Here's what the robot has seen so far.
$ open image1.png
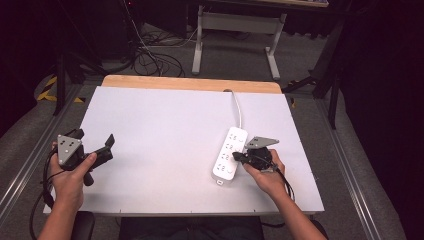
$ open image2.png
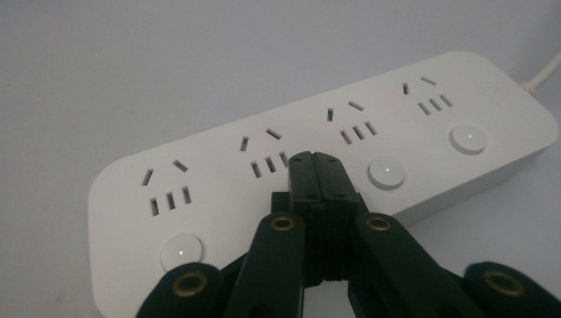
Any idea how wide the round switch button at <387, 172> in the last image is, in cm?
1.5 cm

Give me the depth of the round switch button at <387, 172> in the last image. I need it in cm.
11.7 cm

